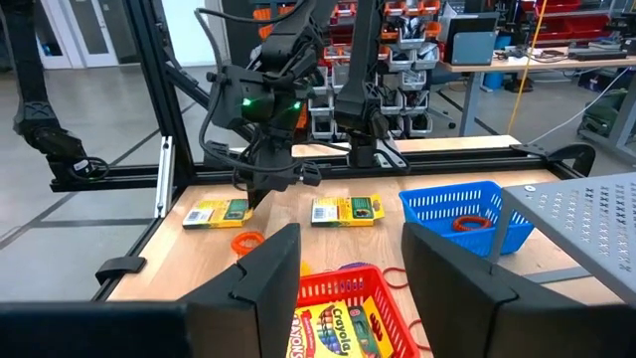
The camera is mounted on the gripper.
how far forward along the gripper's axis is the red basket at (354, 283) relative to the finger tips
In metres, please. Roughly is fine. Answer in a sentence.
Along the gripper's pointing direction, the red basket at (354, 283) lies ahead of the fingertips by 0.20 m.
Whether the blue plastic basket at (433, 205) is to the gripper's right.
Yep
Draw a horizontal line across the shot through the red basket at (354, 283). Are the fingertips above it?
Yep.
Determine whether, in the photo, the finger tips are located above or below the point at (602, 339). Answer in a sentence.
The finger tips appear above the point at (602, 339) in the photo.
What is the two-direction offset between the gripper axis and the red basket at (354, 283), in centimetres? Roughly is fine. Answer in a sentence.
The in-plane displacement from the gripper axis to the red basket at (354, 283) amounts to 3 cm to the right and 18 cm down.
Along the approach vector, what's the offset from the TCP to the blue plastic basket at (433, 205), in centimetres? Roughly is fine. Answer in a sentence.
Looking down the gripper's axis, the fingertips are behind the blue plastic basket at (433, 205) by 36 cm.
